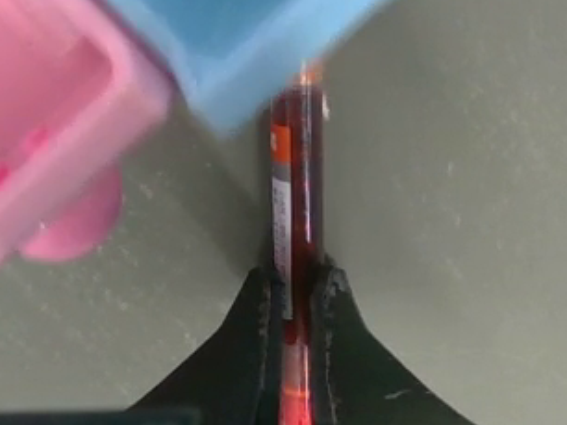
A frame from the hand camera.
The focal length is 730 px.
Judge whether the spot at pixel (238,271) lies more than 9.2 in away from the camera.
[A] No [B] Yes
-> A
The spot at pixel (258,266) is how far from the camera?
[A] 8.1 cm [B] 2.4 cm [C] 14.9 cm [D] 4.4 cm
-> C
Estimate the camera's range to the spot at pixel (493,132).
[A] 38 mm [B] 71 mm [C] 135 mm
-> C
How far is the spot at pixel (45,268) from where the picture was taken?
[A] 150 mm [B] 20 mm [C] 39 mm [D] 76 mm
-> A
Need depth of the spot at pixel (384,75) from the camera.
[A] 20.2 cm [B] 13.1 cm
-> B
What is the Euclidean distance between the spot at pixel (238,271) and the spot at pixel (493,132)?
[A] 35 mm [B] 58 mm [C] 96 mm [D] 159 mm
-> B
